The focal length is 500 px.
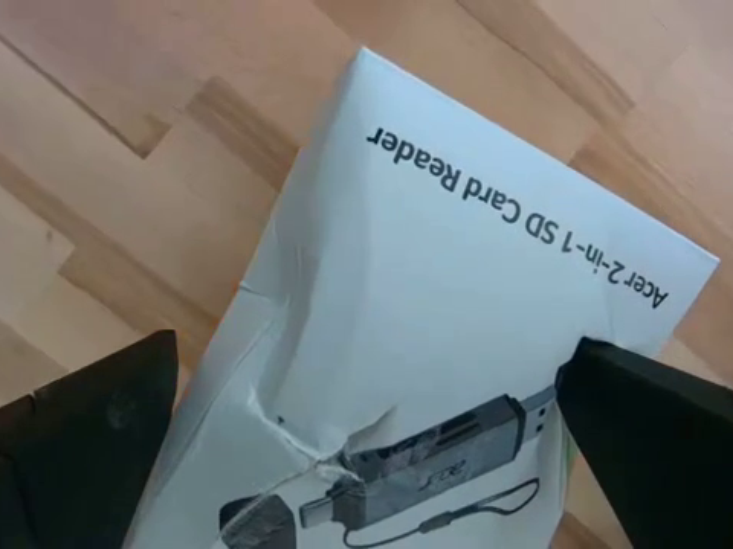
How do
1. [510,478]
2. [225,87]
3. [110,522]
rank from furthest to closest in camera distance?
[225,87]
[510,478]
[110,522]

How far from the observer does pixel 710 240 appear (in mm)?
219

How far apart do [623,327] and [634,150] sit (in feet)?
0.450

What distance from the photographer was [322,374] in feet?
0.292

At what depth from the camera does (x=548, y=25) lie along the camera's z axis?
7.86 inches

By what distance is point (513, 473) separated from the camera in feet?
0.348

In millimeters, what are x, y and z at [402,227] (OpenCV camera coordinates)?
(6, -8, 88)

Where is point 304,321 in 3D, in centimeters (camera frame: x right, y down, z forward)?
(-1.1, 0.8, 8.8)

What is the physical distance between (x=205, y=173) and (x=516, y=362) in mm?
144

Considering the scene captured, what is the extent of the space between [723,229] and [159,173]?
0.766 feet

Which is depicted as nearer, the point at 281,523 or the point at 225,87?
the point at 281,523

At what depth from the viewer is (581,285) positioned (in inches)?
3.85

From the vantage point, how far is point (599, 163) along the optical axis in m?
0.210

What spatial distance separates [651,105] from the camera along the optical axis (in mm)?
209

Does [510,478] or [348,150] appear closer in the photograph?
[348,150]

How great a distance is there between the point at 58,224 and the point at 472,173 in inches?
6.78

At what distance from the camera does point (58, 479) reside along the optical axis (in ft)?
0.203
